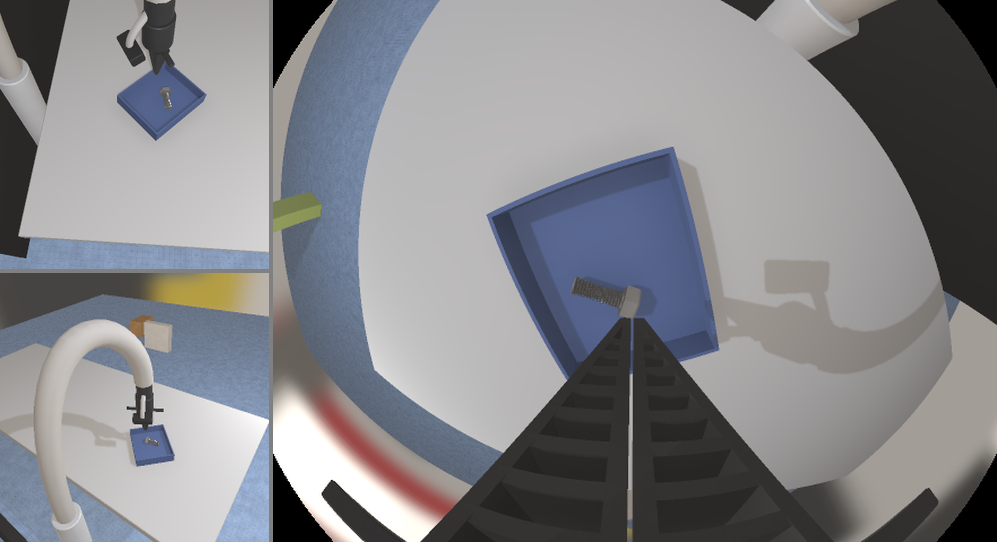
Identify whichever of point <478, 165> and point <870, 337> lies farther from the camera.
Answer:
point <870, 337>
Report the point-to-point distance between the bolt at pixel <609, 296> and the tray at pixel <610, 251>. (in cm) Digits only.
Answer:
3.6
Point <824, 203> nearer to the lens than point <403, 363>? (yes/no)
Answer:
yes
